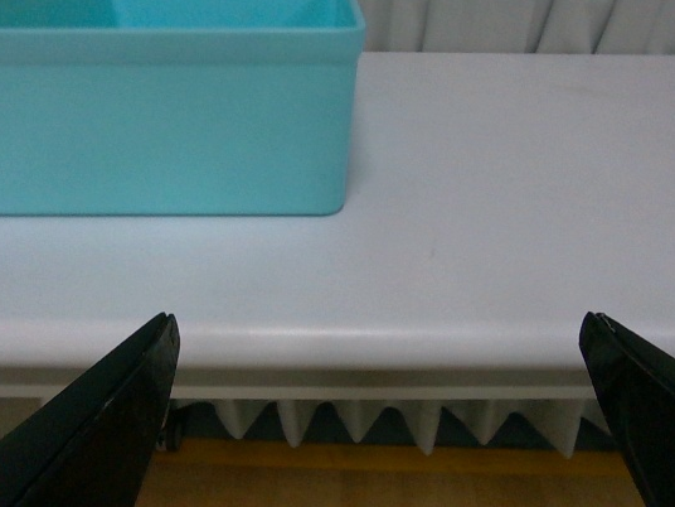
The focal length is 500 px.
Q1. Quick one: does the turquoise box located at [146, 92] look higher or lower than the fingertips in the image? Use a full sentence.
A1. In the image, the turquoise box located at [146, 92] appears higher than the fingertips.

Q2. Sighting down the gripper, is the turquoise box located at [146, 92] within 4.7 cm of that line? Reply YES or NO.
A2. NO

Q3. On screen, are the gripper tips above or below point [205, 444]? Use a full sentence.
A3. In the shot, the gripper tips are above point [205, 444].

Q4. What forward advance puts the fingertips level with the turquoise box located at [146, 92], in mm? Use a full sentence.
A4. In the pointing direction, the distance still to close between the jaws and the turquoise box located at [146, 92] is 185 mm.

